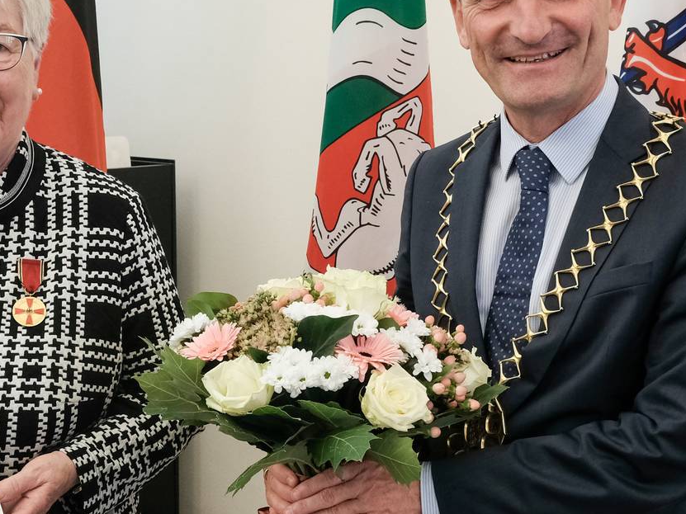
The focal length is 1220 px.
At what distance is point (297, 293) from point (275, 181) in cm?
236

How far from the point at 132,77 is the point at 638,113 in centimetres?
297

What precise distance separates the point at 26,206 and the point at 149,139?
100 inches

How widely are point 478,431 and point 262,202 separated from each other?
2436mm

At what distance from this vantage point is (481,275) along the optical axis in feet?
5.04

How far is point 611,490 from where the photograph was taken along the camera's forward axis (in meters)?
1.33

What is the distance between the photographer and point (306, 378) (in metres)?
1.26

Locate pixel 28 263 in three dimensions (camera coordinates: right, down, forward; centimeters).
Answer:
(-42, 1, 160)

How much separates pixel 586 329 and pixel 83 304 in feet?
2.15

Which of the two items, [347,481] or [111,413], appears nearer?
[347,481]

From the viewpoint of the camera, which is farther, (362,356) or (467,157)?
(467,157)

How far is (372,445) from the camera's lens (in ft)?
4.24

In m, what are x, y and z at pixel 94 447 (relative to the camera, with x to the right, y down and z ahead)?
(-0.32, 0.25, 1.57)

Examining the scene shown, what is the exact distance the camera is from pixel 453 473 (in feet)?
4.53

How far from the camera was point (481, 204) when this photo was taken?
1559 millimetres

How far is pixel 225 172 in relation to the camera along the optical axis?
3906 mm

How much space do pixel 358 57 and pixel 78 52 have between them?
2.30 ft

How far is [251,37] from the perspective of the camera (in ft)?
12.5

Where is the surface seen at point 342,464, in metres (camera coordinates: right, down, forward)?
(0.00, 0.23, 1.37)

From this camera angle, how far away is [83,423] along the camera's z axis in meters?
1.63
